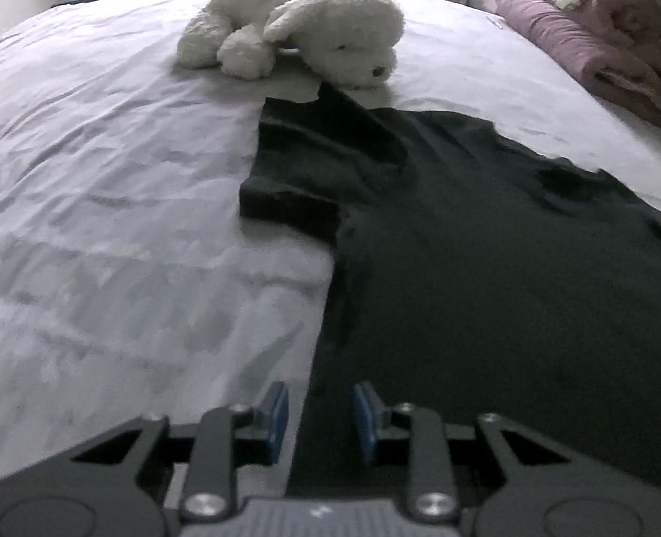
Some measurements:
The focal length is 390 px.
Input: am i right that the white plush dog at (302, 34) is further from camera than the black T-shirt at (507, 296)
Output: Yes.
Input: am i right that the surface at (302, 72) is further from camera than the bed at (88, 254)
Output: Yes.
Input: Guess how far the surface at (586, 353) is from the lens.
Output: 21.5 centimetres.
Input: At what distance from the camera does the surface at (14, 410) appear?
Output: 14.3 centimetres.
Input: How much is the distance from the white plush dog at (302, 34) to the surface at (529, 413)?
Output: 40.9 centimetres.
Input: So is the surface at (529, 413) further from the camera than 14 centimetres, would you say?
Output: Yes.
